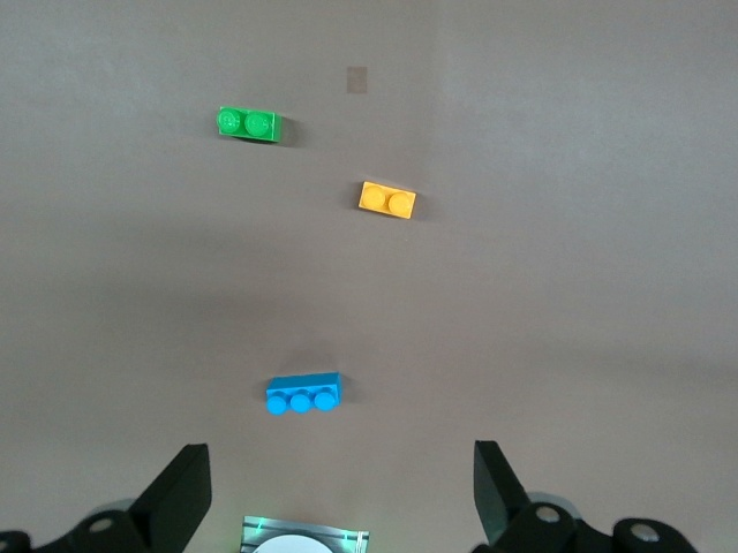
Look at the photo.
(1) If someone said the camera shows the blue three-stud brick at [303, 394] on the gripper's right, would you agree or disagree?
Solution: disagree
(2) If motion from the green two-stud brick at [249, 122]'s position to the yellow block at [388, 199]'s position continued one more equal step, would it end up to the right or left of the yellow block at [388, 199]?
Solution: right
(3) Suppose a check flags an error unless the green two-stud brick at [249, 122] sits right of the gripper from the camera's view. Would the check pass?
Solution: no
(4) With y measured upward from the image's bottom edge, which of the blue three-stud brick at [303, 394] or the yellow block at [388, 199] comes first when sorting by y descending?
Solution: the yellow block
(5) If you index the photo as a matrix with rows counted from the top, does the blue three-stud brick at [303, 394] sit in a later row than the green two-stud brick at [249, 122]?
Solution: yes
